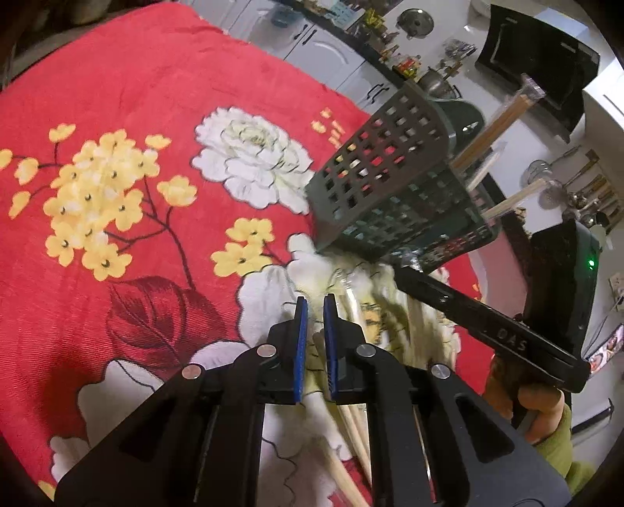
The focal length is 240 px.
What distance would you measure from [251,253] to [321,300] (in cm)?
5.1

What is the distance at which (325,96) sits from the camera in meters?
0.36

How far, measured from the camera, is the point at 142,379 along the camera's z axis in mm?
67

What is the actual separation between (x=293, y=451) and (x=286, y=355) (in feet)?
0.21

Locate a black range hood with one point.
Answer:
(546, 78)

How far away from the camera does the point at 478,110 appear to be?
149mm

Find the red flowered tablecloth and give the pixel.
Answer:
[117, 98]

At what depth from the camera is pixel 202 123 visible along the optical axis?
0.498 feet

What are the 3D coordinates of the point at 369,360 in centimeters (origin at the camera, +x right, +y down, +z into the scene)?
(1.9, 3.7, 7.1)

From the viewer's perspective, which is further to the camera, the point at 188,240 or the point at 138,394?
the point at 188,240

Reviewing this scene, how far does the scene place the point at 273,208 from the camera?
0.16m

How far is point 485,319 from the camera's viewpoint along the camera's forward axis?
0.346ft

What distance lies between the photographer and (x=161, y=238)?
0.10 metres

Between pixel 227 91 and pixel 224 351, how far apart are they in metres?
0.23

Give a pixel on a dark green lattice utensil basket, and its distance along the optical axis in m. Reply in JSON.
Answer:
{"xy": [390, 187], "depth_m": 0.131}

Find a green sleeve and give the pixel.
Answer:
(557, 447)

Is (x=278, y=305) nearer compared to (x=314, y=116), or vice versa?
(x=278, y=305)

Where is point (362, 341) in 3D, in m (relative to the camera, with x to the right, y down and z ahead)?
(0.019, 0.035, 0.084)

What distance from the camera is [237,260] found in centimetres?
12.4

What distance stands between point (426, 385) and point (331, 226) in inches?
4.83

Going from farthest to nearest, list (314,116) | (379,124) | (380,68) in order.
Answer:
1. (380,68)
2. (314,116)
3. (379,124)
